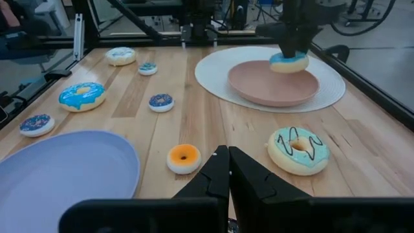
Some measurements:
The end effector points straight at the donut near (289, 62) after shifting 0.157 m right and 0.011 m up.
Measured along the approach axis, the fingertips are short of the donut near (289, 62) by 0.349 m.
